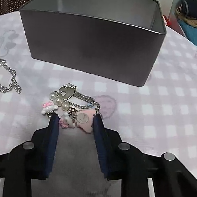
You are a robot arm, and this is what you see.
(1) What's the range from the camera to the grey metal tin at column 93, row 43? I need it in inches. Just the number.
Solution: 5.1
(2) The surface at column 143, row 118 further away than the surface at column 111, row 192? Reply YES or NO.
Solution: YES
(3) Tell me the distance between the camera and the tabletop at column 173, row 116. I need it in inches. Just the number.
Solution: 5.7
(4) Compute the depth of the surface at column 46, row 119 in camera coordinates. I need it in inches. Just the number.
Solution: 5.1
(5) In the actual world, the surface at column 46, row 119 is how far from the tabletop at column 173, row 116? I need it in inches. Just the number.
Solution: 5.0
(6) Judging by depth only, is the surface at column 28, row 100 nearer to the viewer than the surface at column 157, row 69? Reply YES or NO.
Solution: YES
